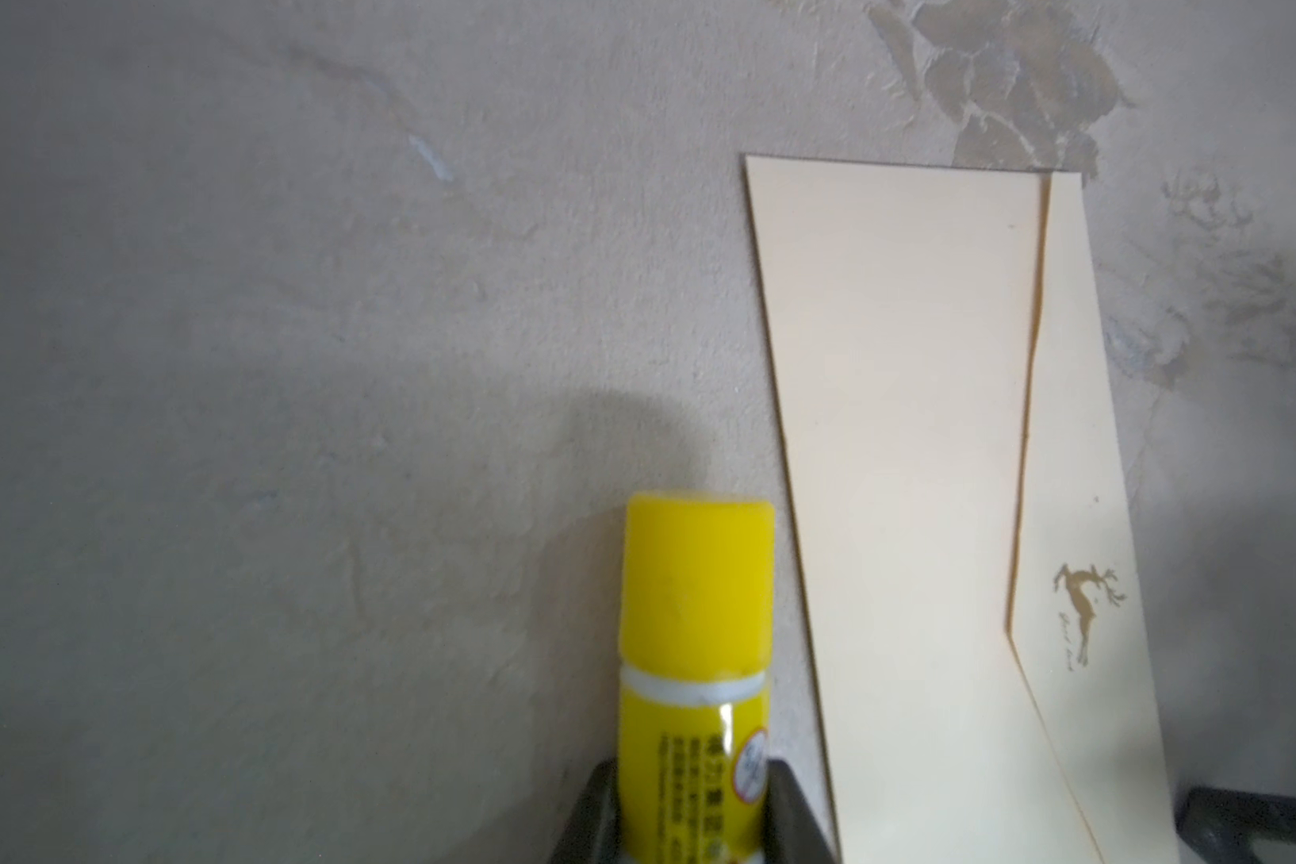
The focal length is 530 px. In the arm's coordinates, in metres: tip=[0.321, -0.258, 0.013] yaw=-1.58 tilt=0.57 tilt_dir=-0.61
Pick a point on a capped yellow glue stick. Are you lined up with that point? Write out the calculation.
Capped yellow glue stick: at (695, 612)
Where the gripper would land: (687, 736)
Offset right in the image ≈ -0.003 m
Offset up in the image ≈ 0.025 m
Image right, in the arm's axes = (cos(yaw), sin(yaw)) = (cos(-1.58), sin(-1.58)) = (-0.009, -1.000)
Image up, in the arm's axes = (-sin(yaw), cos(yaw)) = (1.000, -0.009)
Move = offset right × image right + offset up × image up = -0.003 × (-0.009, -1.000) + 0.025 × (1.000, -0.009) = (0.025, 0.003) m
Target = tip + move = (0.321, -0.258) + (0.025, 0.003) = (0.346, -0.255) m
Length of the move = √(0.025² + 0.003²) = 0.025 m
Lined up (within 0.02 m)? 0.025 ≥ 0.02, so no
